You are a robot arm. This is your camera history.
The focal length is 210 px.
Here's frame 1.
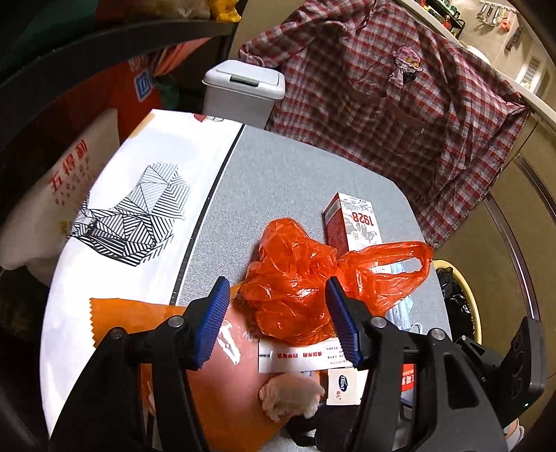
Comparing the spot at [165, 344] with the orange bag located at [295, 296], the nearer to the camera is the spot at [165, 344].
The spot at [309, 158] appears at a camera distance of 32.5 cm.
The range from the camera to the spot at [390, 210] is 33.1 cm.
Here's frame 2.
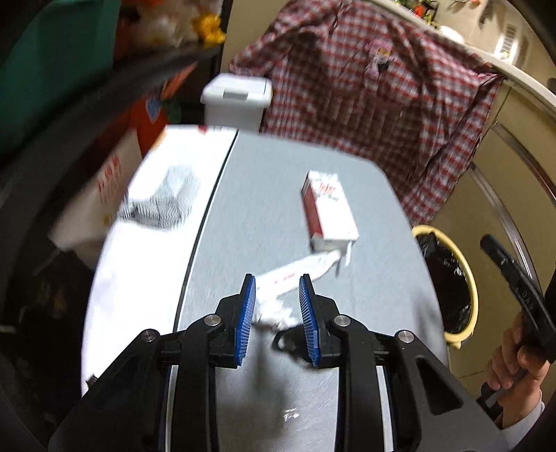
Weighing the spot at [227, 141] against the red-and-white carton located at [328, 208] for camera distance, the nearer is the red-and-white carton located at [328, 208].
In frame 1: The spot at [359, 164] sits 74.8 cm from the camera.
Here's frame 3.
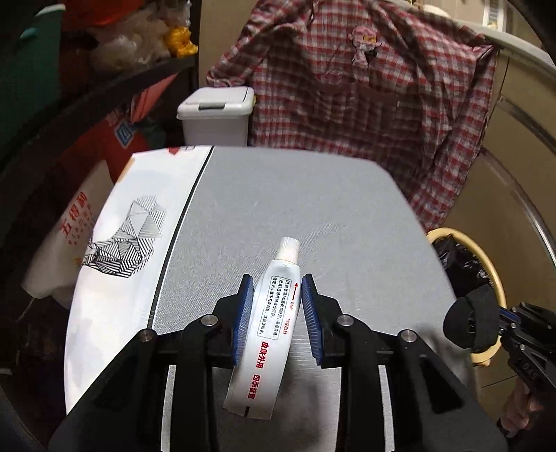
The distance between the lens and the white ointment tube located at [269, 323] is 10.9 cm.
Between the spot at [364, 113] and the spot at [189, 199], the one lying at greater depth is the spot at [364, 113].
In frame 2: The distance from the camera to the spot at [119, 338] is 14.9 cm.
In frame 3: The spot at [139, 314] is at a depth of 16.2 cm.
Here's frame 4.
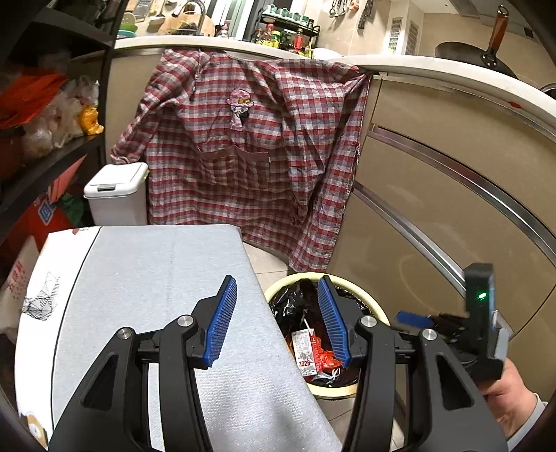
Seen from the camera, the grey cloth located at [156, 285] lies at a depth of 31.4 cm.
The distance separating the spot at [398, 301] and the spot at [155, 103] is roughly 92.4 cm.
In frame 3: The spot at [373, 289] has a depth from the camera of 21.5 cm.
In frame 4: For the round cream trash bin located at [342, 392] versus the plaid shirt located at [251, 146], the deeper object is the plaid shirt.
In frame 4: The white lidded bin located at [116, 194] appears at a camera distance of 48.2 cm.
